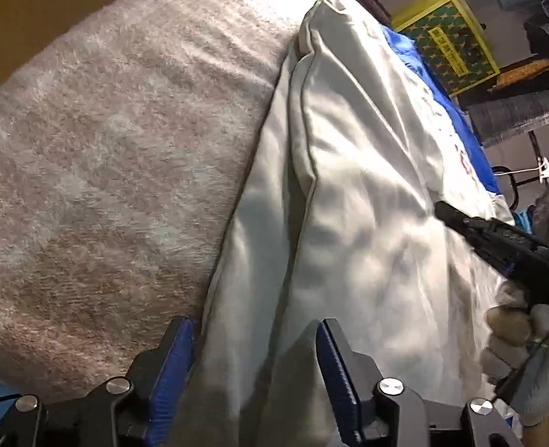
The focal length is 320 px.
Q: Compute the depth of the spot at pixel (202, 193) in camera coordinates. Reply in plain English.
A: The image puts the spot at pixel (202, 193) at a depth of 15.6 cm.
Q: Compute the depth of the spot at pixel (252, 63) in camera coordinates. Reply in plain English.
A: The image puts the spot at pixel (252, 63) at a depth of 21.0 cm.
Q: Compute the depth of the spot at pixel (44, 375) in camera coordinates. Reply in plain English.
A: The image puts the spot at pixel (44, 375) at a depth of 8.8 cm.
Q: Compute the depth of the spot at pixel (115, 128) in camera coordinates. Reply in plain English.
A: The image puts the spot at pixel (115, 128) at a depth of 13.8 cm.
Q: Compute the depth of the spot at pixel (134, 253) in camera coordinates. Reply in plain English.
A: The image puts the spot at pixel (134, 253) at a depth of 12.7 cm.
